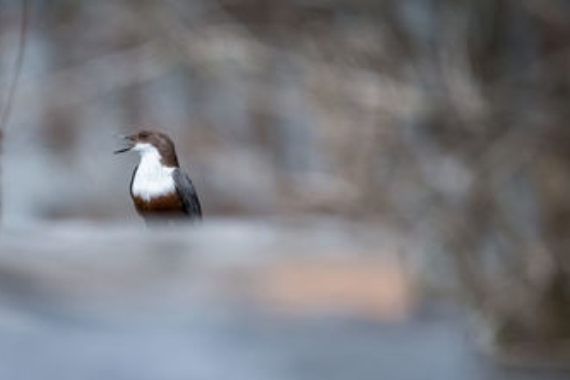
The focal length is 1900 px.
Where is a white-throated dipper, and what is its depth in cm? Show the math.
Location: (160, 180)
Opposite edges: (137, 132), (178, 218)
Apparent size = √((178 − 137)² + (218 − 132)²) = 95 px
Physical size ≈ 10.5 cm
Depth = focal length × physical size / apparent size = 1900 × 10.5 / 95 = 210.0 cm
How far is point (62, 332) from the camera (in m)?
1.934
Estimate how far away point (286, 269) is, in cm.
196.2
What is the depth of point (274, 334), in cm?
191.7
